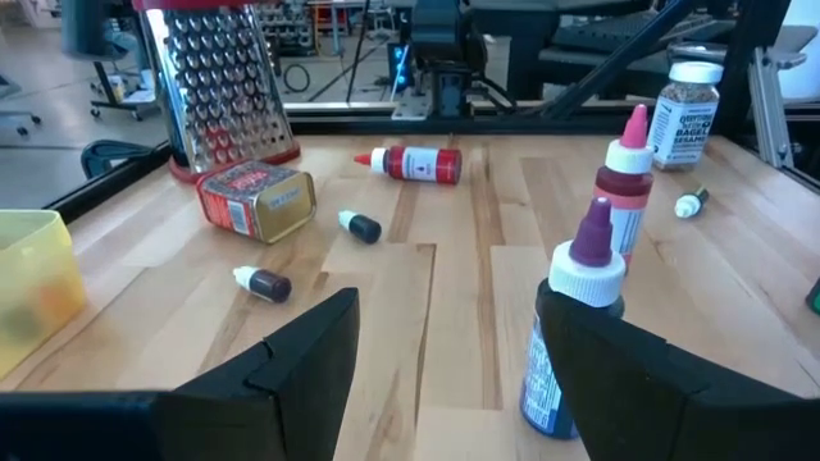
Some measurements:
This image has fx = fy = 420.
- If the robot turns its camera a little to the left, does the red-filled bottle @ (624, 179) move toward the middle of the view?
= no
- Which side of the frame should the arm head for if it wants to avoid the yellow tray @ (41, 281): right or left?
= right
